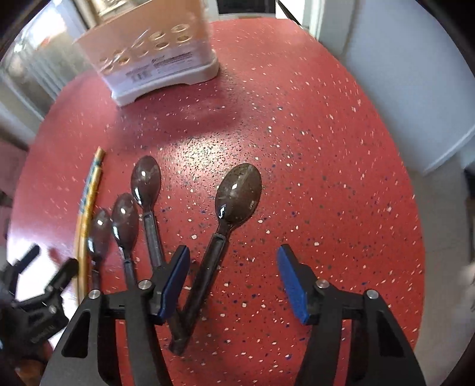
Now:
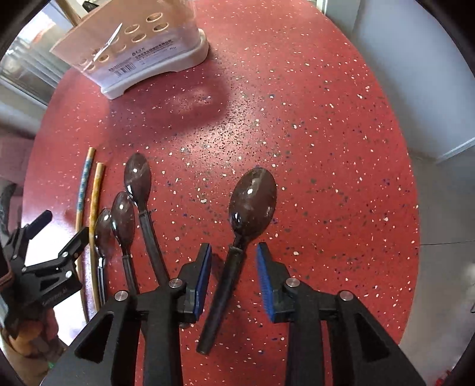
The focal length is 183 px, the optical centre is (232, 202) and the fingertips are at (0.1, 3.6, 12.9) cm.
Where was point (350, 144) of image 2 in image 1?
[350, 147]
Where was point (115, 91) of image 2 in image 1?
[127, 97]
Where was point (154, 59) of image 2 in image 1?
[170, 69]
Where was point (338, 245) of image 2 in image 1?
[351, 234]
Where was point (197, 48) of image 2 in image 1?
[211, 64]
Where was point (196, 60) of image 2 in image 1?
[208, 75]
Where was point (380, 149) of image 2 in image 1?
[376, 151]
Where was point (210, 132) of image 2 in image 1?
[226, 136]
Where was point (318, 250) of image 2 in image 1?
[336, 240]
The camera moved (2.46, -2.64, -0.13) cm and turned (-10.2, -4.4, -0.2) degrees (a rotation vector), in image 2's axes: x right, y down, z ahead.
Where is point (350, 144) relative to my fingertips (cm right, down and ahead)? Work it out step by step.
Same point in image 1: (350, 147)
Lens distortion: large, but it has little effect on this depth
Corrected for the turn = (350, 147) rotated by (10.2, 4.4, 0.2) degrees = (382, 105)
Disparity in y = 105 - 144 = -39 px
Pixels from centre = 105 - 202 = -97 px
Depth = (focal length × move down - pixels from centre × move ahead) / disparity = (183 × (-2.64) - (-97) × (-0.13)) / (-39) = (-483.12 - 12.61) / (-39) = -495.73 / (-39) = 12.7 cm
Right of the camera ≈ 10.1 cm
Down from the camera ≈ -5.0 cm
From the fingertips = (right, down, depth) - fingertips = (10.1, -5.0, 12.7) - (0.1, 3.6, 12.9) = (10.0, -8.6, -0.2) cm
If I closed now, would that point be between the fingertips? no
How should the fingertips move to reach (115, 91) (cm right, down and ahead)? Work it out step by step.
Same point in image 1: (127, 97)
Lens distortion: too large to triangulate
Depth ≈ 15.6 cm
Right of the camera ≈ -14.1 cm
Down from the camera ≈ -13.5 cm
From the fingertips = (right, down, depth) - fingertips = (-14.1, -13.5, 15.6) - (0.1, 3.6, 12.9) = (-14.2, -17.1, 2.7) cm
If I closed now, would that point be between the fingertips? no
